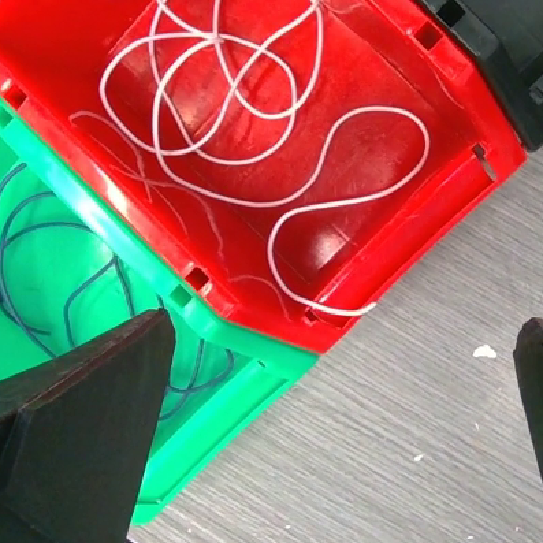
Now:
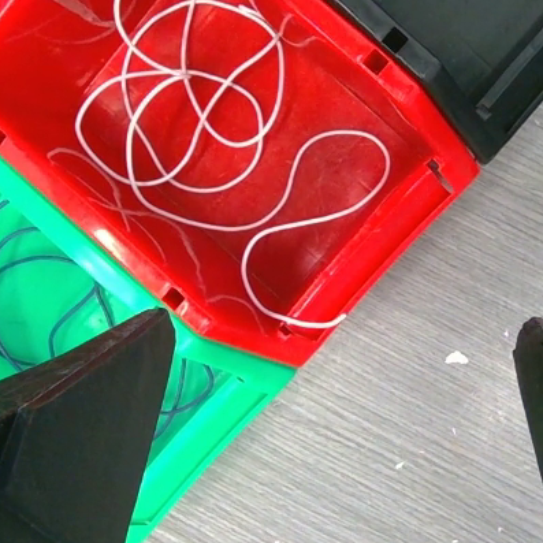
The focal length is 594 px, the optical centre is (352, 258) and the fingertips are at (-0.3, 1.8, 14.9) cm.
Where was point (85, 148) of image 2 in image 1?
[109, 112]
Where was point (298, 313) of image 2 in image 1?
[325, 299]
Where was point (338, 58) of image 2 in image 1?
[385, 29]
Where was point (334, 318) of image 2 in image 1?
[362, 305]
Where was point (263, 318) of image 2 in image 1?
[288, 301]
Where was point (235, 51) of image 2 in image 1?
[272, 15]
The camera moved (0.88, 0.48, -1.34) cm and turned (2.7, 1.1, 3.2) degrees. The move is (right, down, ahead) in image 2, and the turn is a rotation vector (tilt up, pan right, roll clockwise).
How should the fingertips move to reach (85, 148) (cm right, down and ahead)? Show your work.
Match in image 1: (109, 112)
Lens distortion: small
Without the rotation = (109, 112) rotated by (-2.7, -1.1, -3.2) degrees = (91, 154)
Shift in x = 91 − 85 = 6 px, too small to triangulate
Estimated depth ≈ 26.0 cm
Right of the camera = (x − centre x) × depth ÷ focal length = (85 − 352) × 26.0 ÷ 594 = -11.7 cm
Down from the camera = (y − centre y) × depth ÷ focal length = (148 − 258) × 26.0 ÷ 594 = -4.8 cm
Offset = (right, down, depth) − fingertips = (-11.7, -4.8, 26.0) − (-0.3, 1.8, 14.9) = (-11.4, -6.6, 11.1) cm
Would the fingertips close on that exact spot? no
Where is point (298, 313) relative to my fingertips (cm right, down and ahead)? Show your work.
Match in image 1: (325, 299)
Lens distortion: small
Without the rotation = (325, 299) rotated by (-2.7, -1.1, -3.2) degrees = (317, 329)
Shift in x = 317 − 298 = 19 px
Pixels from centre = 317 − 352 = -35 px
Depth = (focal length × move right − pixels from centre × move ahead) ÷ shift = (594 × 0.88 − (-35) × (-1.34)) ÷ 19 = (522.72 − 46.9) ÷ 19 = 475.82 ÷ 19 = 25.0 cm
Right of the camera = (x − centre x) × depth ÷ focal length = (298 − 352) × 25.0 ÷ 594 = -2.3 cm
Down from the camera = (y − centre y) × depth ÷ focal length = (313 − 258) × 25.0 ÷ 594 = 2.3 cm
Offset = (right, down, depth) − fingertips = (-2.3, 2.3, 25.0) − (-0.3, 1.8, 14.9) = (-2.0, 0.5, 10.1) cm
Would the fingertips close on that exact spot? no
